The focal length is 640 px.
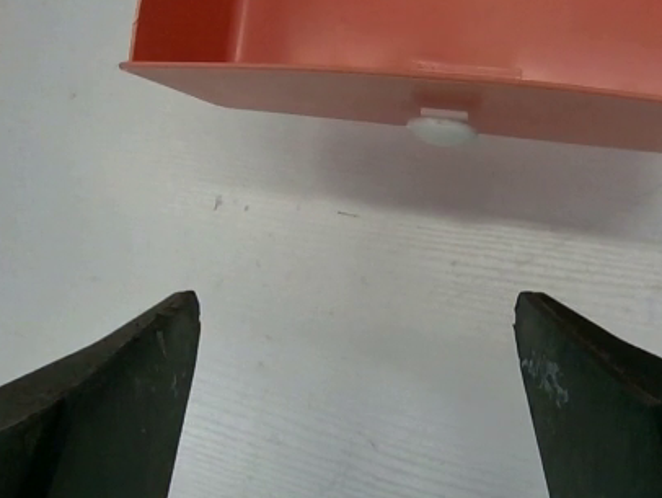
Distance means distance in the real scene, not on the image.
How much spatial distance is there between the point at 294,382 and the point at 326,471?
3.9 centimetres

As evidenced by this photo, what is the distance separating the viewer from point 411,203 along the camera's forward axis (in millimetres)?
280

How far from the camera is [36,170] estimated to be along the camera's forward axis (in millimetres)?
331

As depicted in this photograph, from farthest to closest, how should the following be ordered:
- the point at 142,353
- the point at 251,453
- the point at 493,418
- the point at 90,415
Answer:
the point at 251,453, the point at 493,418, the point at 142,353, the point at 90,415

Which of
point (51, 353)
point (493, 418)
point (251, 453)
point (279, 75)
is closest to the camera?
point (279, 75)

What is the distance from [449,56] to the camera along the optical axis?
0.218 metres

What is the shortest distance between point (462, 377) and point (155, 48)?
17.3 cm

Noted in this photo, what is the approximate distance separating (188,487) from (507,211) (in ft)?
0.606

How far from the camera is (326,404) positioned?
28.0cm

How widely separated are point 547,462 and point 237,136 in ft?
0.723

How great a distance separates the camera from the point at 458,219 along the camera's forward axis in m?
0.274

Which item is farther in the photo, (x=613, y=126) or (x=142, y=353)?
(x=613, y=126)

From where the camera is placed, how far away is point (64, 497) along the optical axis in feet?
0.283

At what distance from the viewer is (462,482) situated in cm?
26.3

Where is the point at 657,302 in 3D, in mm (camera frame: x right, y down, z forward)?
(131, 22, 251)

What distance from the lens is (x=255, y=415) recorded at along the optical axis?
11.32 inches

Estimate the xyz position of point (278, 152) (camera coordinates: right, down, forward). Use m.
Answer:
(-0.025, -0.045, 0.299)

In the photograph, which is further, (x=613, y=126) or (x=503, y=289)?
(x=503, y=289)

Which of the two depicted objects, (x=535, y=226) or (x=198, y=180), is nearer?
(x=535, y=226)

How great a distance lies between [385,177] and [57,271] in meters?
0.168

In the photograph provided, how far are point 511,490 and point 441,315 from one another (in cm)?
7.4

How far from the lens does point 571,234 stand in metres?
0.262

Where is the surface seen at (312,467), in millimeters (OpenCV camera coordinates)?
(-8, 93, 279)
